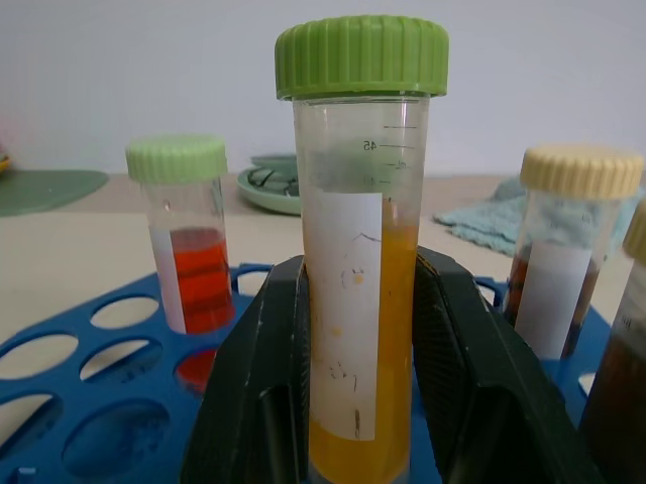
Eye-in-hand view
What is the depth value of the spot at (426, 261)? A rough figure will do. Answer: 0.09 m
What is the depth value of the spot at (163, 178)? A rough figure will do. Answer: 0.13 m
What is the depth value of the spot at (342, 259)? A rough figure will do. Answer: 0.08 m
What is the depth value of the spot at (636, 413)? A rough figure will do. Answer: 0.09 m
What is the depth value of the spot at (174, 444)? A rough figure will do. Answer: 0.11 m
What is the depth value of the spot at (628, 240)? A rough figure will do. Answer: 0.11 m
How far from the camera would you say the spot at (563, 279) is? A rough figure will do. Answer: 0.13 m
